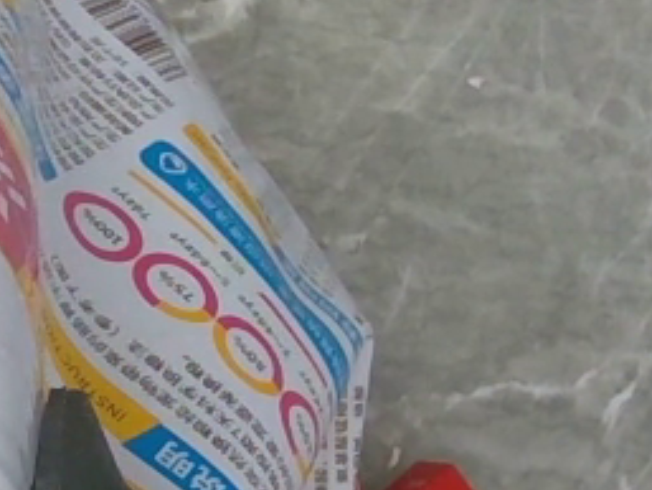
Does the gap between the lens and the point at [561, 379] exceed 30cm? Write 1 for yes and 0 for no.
1
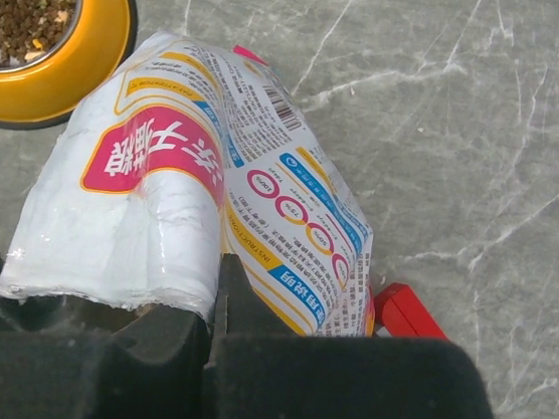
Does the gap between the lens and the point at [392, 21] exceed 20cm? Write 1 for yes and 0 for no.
1
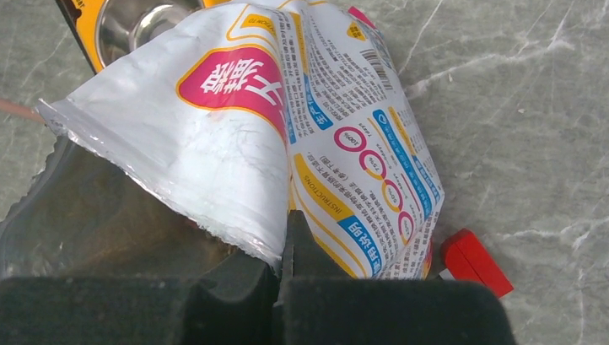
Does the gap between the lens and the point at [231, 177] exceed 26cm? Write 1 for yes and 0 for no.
0
